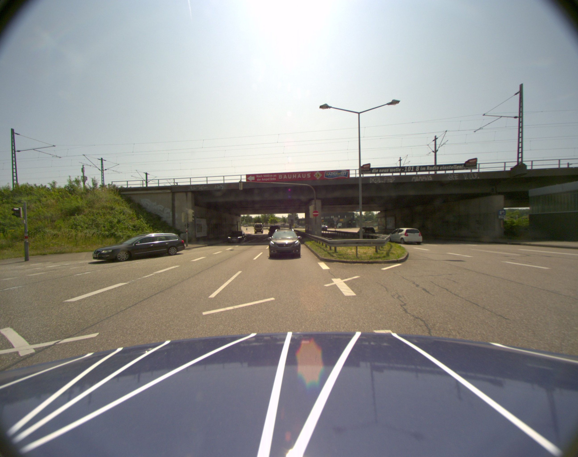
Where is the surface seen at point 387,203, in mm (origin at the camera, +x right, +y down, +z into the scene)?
(16009, -4540, 33448)

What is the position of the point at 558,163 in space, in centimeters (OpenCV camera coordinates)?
(2707, -674, 2050)

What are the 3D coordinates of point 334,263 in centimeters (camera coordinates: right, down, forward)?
(189, 139, 857)

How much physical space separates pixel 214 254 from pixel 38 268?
841 centimetres

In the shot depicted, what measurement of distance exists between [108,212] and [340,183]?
82.3 ft

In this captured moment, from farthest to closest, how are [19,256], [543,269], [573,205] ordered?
[573,205] > [19,256] > [543,269]

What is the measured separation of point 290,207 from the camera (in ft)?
121

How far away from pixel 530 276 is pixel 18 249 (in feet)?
97.3

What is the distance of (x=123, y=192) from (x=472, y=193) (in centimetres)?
4212

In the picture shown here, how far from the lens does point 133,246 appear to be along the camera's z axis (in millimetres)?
11636

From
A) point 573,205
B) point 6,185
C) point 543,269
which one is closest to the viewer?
point 543,269

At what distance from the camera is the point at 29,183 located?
84.1 ft

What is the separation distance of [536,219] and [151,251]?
32.4m

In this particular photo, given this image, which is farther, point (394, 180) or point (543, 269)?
point (394, 180)

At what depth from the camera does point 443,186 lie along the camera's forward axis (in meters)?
23.7

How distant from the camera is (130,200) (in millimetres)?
25694

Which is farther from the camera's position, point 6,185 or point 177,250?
point 6,185

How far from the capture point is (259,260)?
10.7 meters

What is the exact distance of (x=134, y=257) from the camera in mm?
11601

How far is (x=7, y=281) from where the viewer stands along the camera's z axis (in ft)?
24.6

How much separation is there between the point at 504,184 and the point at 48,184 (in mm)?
54386

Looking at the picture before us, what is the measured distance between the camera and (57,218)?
1968cm
